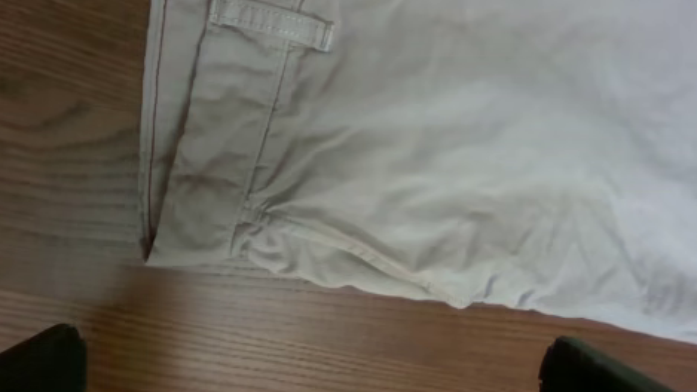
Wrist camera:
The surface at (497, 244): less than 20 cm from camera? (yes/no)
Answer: No.
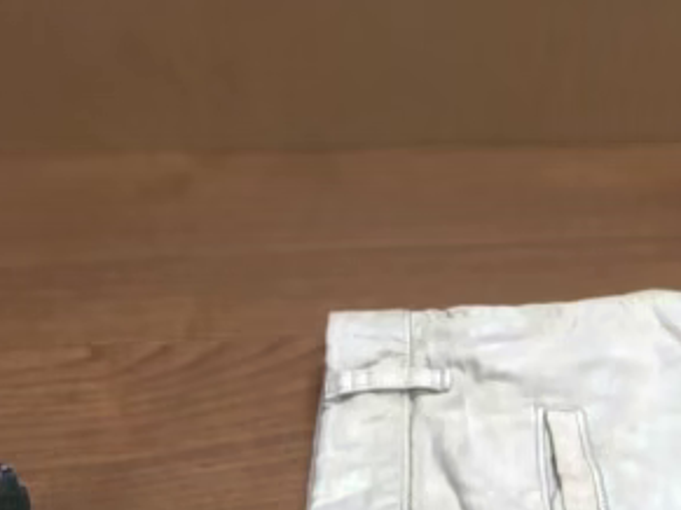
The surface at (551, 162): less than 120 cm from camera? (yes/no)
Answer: Yes.
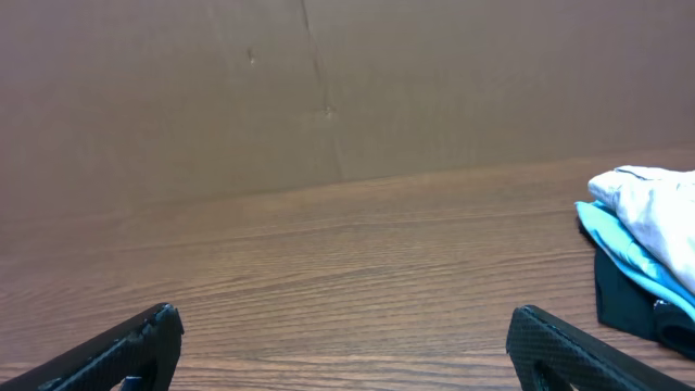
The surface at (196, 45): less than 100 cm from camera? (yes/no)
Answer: Yes.
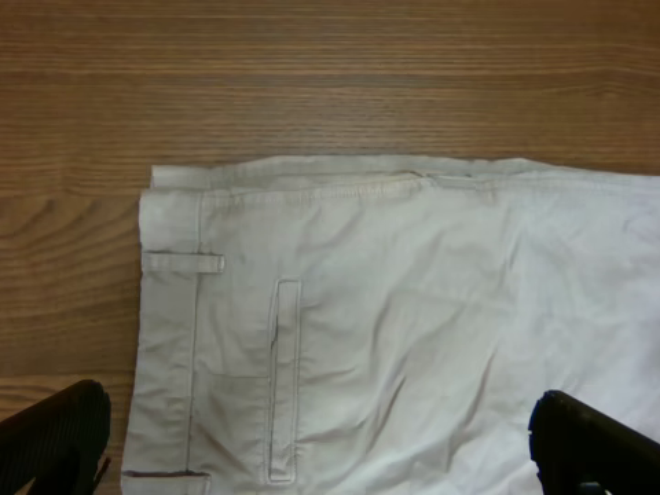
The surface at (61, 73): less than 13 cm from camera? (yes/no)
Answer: No.
